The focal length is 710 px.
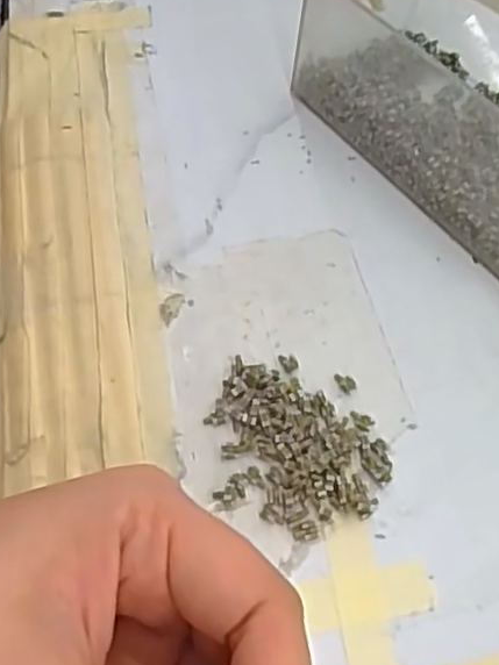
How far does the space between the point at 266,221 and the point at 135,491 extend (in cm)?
16.8

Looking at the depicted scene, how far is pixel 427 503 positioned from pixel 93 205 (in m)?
0.17

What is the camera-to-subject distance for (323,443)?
264 mm

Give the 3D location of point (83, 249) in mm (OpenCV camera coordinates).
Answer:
(-68, -34, 287)

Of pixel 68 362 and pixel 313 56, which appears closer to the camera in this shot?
pixel 68 362

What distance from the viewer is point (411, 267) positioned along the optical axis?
306mm

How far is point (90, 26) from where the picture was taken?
1.166 ft

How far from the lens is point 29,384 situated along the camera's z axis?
0.851ft

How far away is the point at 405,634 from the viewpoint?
0.802ft

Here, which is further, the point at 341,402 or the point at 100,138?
the point at 100,138

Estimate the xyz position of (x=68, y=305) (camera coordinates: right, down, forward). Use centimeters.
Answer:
(-7.1, -1.1, 27.5)

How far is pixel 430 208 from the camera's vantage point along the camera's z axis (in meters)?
0.32

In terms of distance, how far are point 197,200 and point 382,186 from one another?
8.6 cm

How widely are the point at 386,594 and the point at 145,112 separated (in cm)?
22.9

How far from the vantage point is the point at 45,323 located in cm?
27.2

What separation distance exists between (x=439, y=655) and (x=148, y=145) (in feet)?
0.75

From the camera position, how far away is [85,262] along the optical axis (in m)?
0.28

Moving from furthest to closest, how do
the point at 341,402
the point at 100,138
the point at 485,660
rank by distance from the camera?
the point at 100,138
the point at 341,402
the point at 485,660

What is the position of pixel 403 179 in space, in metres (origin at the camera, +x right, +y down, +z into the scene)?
(0.069, -0.069, 0.319)

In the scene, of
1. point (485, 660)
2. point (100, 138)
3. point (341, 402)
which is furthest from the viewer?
point (100, 138)

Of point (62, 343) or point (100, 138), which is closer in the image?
point (62, 343)

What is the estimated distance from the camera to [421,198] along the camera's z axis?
31.6 centimetres

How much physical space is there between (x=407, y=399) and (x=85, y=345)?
123mm
